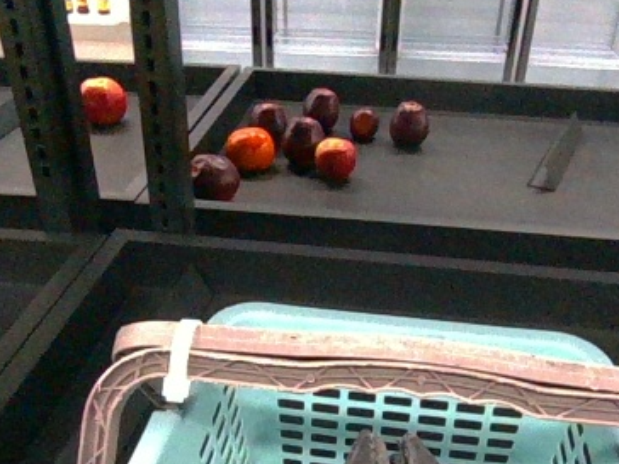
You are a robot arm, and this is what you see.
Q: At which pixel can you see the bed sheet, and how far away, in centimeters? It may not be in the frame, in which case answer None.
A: None
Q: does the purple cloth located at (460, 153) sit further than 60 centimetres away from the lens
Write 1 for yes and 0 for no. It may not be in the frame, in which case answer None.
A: None
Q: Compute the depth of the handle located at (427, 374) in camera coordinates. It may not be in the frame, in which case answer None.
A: About 26.9 centimetres
